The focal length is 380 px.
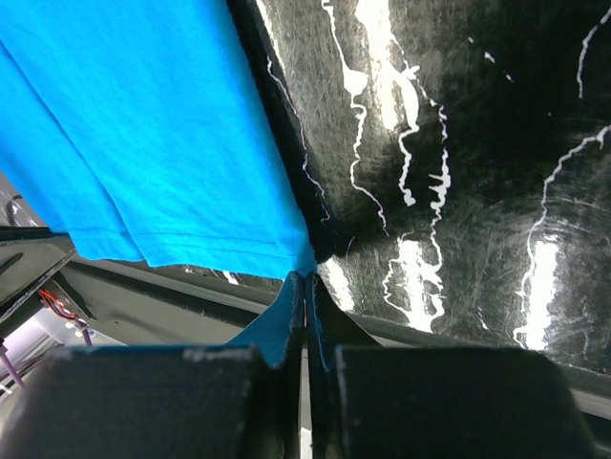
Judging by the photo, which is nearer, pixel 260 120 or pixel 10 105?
pixel 260 120

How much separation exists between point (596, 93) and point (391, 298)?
0.096m

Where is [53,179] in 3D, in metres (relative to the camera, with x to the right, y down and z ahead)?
(-0.155, -0.033, 0.224)

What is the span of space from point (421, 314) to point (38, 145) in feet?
0.727

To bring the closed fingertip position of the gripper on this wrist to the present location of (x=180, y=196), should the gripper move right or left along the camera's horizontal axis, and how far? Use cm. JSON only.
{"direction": "left", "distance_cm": 5.5}

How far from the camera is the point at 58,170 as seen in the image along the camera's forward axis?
21.5cm

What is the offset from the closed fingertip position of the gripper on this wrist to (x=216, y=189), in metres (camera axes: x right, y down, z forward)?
(-0.035, -0.037, 0.000)

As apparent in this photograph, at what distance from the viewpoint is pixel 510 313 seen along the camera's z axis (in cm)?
12.4

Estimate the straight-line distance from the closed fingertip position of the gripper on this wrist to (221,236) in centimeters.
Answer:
4.7

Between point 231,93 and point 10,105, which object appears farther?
point 10,105

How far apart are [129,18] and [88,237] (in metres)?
0.175

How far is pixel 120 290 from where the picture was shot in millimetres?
314

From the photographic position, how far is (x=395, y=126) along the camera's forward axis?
0.336ft

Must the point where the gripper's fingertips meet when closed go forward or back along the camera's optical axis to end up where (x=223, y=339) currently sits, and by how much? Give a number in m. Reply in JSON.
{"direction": "forward", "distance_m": 0.120}

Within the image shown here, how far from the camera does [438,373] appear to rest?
0.032 metres

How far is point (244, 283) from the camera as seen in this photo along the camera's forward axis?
0.694 feet

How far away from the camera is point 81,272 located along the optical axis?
0.344 metres

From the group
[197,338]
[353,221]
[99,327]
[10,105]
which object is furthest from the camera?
[99,327]

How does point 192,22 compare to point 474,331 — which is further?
point 474,331

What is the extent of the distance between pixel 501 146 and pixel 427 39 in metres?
0.032

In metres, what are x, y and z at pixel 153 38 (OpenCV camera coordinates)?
(-0.049, -0.062, 0.117)

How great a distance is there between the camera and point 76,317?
0.451m

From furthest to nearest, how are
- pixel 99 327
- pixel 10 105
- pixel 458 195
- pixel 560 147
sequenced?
pixel 99 327 > pixel 10 105 > pixel 458 195 > pixel 560 147

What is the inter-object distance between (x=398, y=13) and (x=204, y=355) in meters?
0.085

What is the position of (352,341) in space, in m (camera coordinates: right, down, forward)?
(0.009, 0.024, 0.081)

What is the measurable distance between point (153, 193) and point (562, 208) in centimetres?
16.2

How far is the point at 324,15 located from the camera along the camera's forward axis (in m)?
0.093
